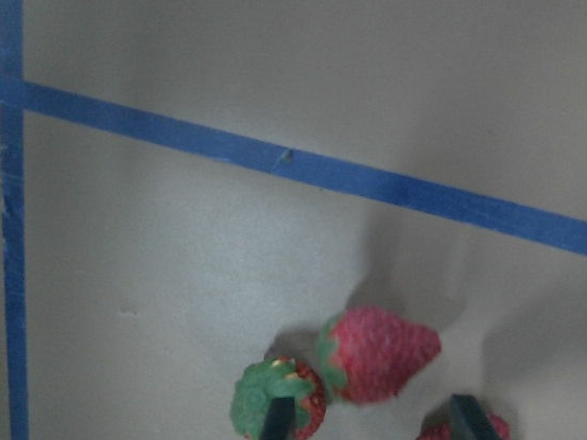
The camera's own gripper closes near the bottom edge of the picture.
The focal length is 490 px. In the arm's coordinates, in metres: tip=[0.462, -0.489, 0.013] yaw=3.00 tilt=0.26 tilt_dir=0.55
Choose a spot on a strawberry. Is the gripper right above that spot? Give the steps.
Strawberry: at (369, 351)
Spot straight below the gripper: (378, 395)
Gap right in the image ~ -0.002 m
Gap up in the image ~ 0.025 m
Image right, in the arm's axes = (cos(yaw), sin(yaw)) = (cos(3.00), sin(3.00)) = (-0.990, 0.141)
Image up, in the arm's axes = (-sin(yaw), cos(yaw)) = (-0.141, -0.990)
Move = gap right * image right + gap up * image up = -0.002 * (-0.990, 0.141) + 0.025 * (-0.141, -0.990) = (-0.002, -0.025) m
Target = tip + move = (0.462, -0.489) + (-0.002, -0.025) = (0.460, -0.514) m
Distance to move = sqrt((-0.002)**2 + (-0.025)**2) = 0.025 m
Lined up (within 0.02 m)? 0.025 >= 0.02, so no
